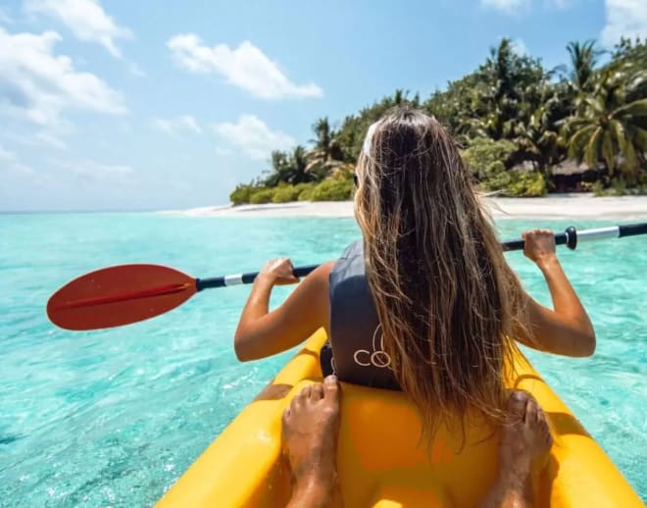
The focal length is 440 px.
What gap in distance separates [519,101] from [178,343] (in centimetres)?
2388

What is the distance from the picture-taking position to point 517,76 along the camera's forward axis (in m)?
23.3

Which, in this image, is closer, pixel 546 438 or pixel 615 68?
pixel 546 438

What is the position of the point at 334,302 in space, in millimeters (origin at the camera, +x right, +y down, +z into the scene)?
(27, 116, 1059)

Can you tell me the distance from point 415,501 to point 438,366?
30cm

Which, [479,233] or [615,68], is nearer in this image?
[479,233]

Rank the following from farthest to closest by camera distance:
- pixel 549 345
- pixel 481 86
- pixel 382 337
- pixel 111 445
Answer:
1. pixel 481 86
2. pixel 111 445
3. pixel 549 345
4. pixel 382 337

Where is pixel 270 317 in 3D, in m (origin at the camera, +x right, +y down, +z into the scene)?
(-0.15, 0.18, 1.26)

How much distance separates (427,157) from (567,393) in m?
2.21

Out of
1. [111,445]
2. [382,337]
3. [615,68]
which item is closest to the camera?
[382,337]

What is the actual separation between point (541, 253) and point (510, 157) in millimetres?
21521

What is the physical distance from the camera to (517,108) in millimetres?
22078

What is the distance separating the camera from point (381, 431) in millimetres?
1063

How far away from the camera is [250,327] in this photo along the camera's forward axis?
1.32 meters

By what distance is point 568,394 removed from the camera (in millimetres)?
2570

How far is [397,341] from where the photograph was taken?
3.22 feet

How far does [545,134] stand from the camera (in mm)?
20016

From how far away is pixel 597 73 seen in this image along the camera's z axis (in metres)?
20.6

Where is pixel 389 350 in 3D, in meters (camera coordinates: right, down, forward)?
(0.15, 0.22, 1.02)

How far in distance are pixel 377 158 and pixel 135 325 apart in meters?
4.23

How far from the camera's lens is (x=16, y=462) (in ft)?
7.01

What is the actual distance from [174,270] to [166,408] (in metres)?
0.84

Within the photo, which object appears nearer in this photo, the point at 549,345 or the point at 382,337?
the point at 382,337
